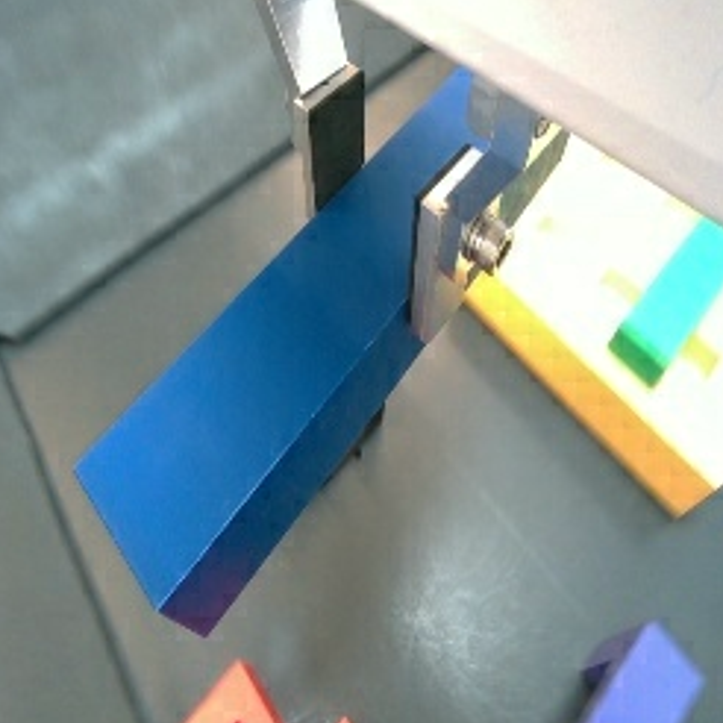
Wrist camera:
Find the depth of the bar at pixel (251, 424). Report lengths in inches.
4 in
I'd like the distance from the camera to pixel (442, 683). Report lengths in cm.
31 cm
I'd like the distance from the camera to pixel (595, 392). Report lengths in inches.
14 in
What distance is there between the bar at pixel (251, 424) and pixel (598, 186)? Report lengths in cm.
42 cm
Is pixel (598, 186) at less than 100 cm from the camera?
yes
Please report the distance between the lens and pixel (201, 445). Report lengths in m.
0.11 m
